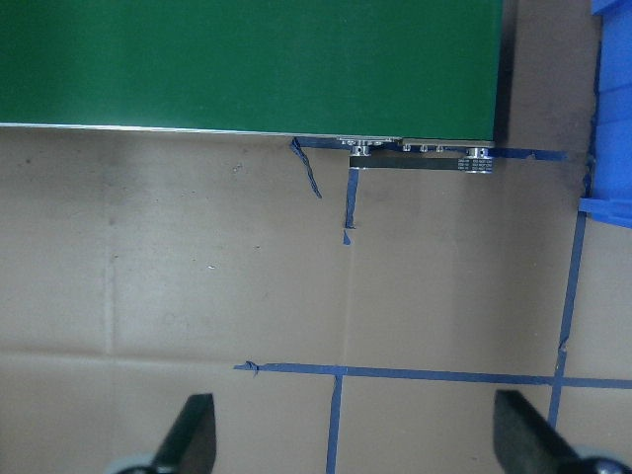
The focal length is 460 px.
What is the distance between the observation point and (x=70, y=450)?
50.8 cm

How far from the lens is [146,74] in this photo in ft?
1.266

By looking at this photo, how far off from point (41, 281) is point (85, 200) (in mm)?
100

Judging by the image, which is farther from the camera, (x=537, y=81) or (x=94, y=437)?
(x=94, y=437)

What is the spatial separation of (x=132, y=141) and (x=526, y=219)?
16.06 inches

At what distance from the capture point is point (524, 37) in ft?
1.465

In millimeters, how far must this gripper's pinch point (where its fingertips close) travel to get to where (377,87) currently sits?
295

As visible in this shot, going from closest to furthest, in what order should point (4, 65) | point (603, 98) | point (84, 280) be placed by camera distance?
1. point (4, 65)
2. point (603, 98)
3. point (84, 280)

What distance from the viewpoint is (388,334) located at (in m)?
0.489

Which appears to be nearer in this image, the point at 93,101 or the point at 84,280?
the point at 93,101

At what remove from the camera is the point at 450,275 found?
480 millimetres

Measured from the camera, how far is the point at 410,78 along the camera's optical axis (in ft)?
1.270

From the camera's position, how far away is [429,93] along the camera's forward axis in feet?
1.274

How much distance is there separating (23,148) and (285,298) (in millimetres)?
306

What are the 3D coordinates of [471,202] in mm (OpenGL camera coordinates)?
(157, 35, -470)

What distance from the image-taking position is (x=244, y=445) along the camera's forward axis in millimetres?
507

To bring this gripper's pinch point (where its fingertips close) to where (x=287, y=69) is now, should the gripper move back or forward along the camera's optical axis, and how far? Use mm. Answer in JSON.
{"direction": "forward", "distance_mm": 226}

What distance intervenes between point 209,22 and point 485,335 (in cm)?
40.5

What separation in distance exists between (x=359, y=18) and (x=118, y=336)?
1.293 feet

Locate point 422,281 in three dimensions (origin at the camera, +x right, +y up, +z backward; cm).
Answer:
(10.9, -4.7, -48.1)

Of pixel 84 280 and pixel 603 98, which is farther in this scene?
pixel 84 280

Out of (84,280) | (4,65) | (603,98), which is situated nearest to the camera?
(4,65)

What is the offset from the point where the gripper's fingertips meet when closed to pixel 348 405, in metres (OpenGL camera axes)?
(0.021, -0.126, -0.340)

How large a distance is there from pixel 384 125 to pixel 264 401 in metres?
0.316

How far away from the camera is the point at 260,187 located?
46.7cm

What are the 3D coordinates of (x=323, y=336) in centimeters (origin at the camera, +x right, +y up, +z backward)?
(0.6, -10.6, -48.9)

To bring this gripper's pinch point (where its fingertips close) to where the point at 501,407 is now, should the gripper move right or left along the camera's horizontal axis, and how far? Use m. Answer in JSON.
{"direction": "right", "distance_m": 0.044}
